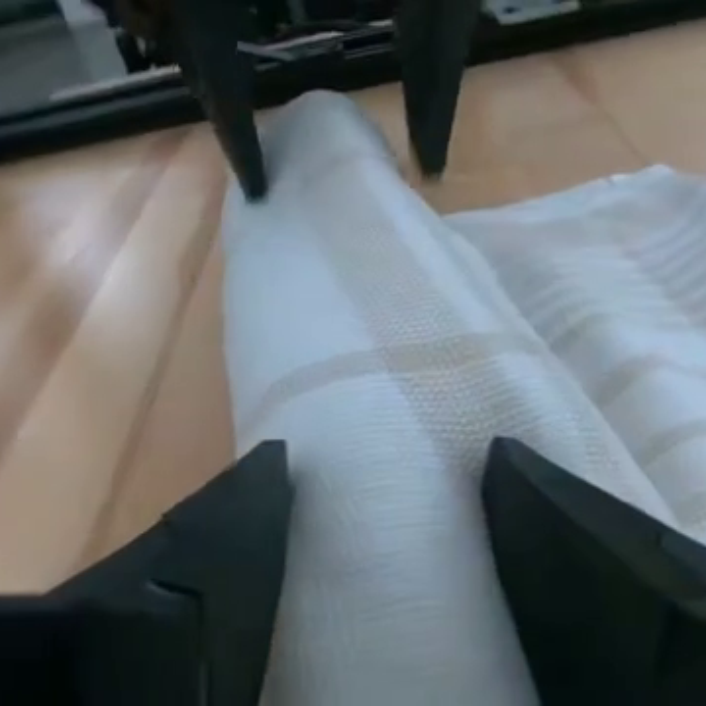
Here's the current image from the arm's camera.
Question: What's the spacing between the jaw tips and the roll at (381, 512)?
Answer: 17mm

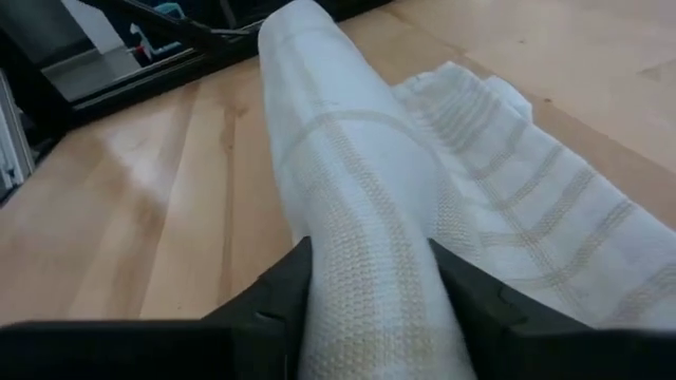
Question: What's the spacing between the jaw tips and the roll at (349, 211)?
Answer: 23mm

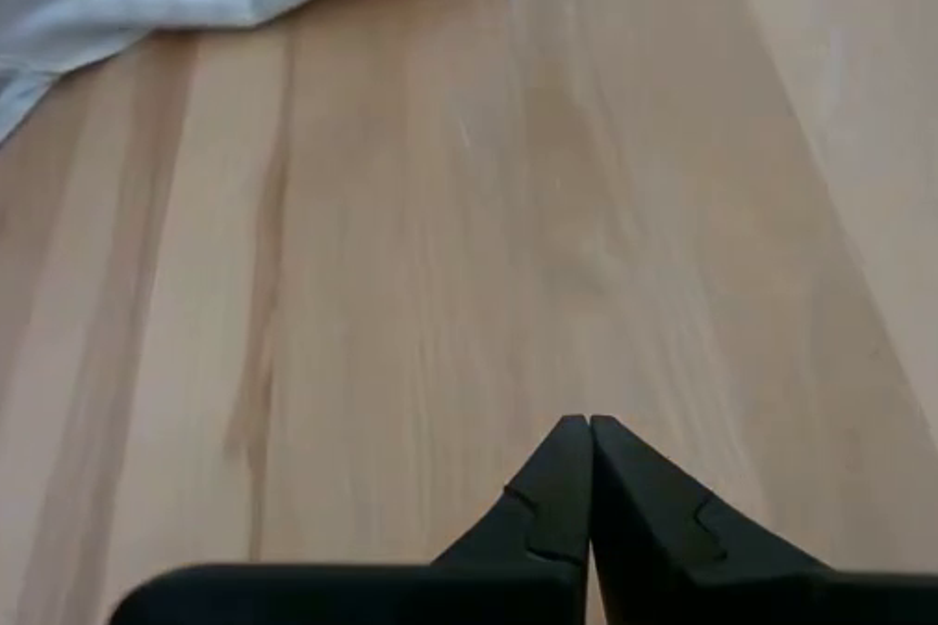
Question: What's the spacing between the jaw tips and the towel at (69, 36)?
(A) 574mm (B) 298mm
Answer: (B) 298mm

